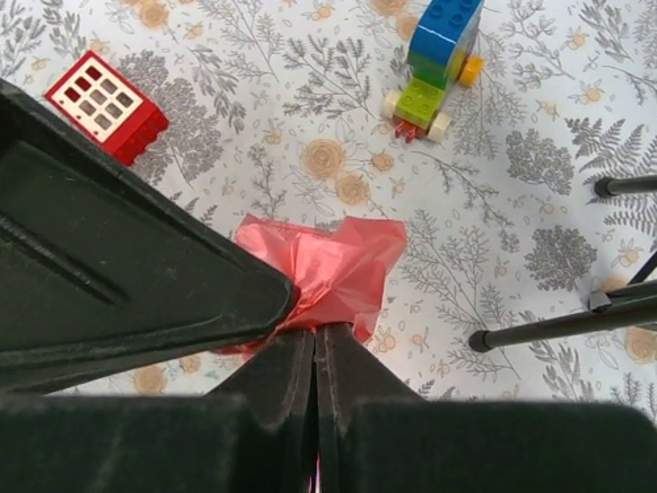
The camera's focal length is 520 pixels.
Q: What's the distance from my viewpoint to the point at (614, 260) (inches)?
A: 17.9 in.
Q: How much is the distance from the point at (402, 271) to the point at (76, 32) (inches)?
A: 16.4 in.
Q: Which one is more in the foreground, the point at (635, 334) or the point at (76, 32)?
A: The point at (635, 334).
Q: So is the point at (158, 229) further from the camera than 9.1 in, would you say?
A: Nope.
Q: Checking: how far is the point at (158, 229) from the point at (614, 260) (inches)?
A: 17.6 in.
